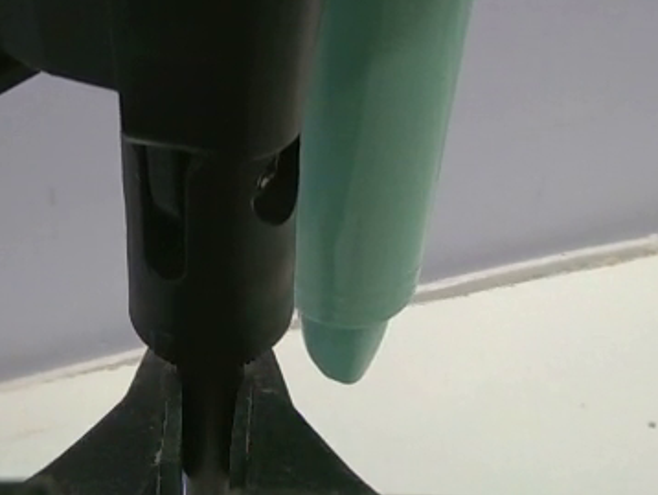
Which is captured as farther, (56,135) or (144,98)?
(56,135)

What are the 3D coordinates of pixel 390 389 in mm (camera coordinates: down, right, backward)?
(87, 37, -446)

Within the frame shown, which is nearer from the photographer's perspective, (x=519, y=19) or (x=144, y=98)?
(x=144, y=98)

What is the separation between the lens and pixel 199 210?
85 millimetres

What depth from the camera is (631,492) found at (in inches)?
15.78

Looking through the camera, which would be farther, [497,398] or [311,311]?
[497,398]

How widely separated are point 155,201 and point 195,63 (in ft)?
0.076

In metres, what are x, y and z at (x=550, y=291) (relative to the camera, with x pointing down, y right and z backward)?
(0.031, 0.150, -0.511)

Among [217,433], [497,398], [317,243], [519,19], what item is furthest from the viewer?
[497,398]

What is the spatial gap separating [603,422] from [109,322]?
0.998ft

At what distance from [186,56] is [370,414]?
384 millimetres

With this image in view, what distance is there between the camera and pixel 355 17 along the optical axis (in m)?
0.108

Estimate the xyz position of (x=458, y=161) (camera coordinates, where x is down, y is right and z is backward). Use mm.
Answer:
(-53, 79, -457)

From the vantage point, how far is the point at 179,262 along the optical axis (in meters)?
0.091

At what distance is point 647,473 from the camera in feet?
1.342

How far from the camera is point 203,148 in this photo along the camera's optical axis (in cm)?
7.5

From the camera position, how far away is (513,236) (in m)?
0.518

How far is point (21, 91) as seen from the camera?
0.332 m

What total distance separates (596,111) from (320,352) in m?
0.356

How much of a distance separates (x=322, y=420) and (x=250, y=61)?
1.238ft

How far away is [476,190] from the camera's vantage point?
0.478m

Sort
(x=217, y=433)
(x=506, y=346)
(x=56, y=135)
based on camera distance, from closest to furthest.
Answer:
(x=217, y=433)
(x=56, y=135)
(x=506, y=346)

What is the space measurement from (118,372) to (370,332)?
1.057ft
